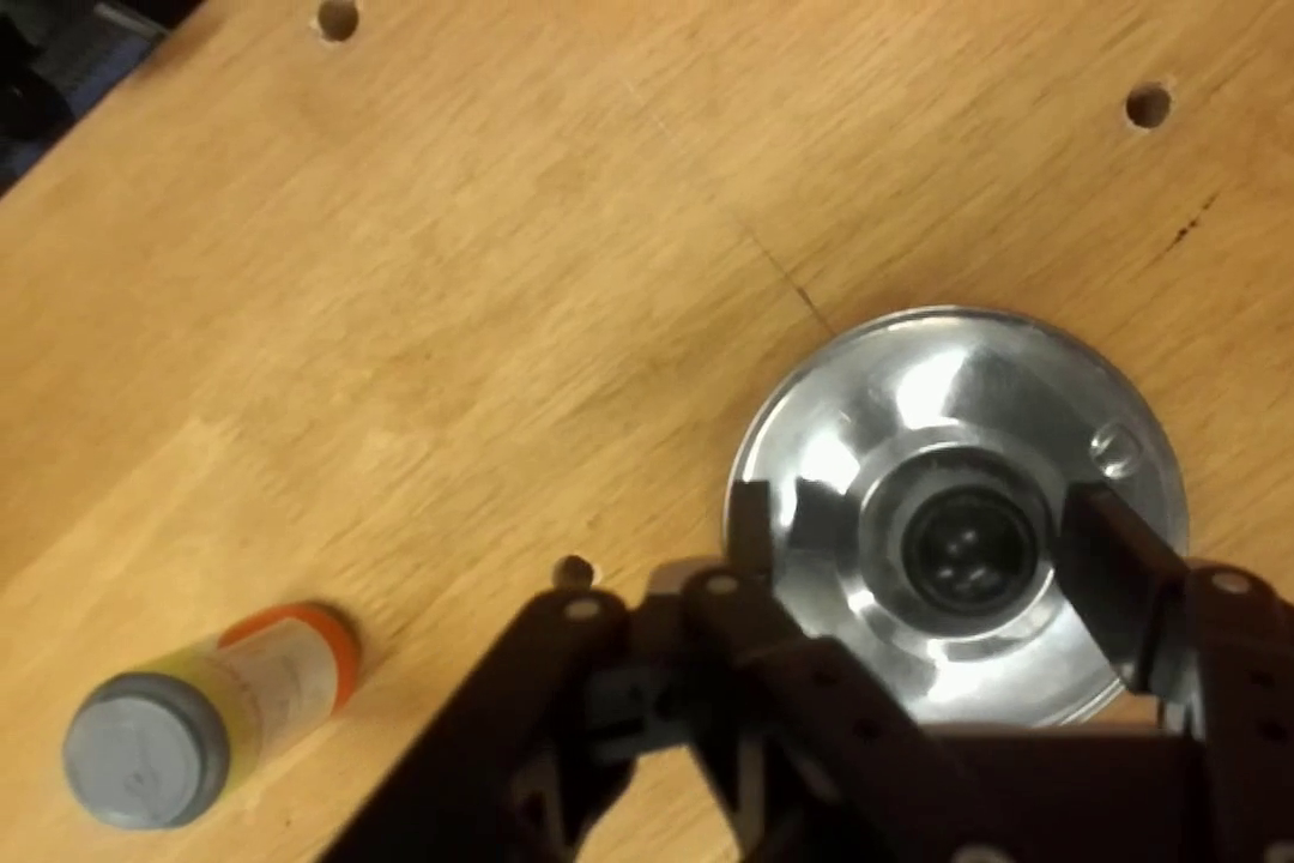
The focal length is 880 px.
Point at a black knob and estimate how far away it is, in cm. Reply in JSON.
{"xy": [972, 549], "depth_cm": 17.3}
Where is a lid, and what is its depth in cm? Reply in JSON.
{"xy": [944, 378], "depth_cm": 17.9}
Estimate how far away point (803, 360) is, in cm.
18.8
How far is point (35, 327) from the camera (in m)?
0.205
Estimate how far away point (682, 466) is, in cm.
19.5
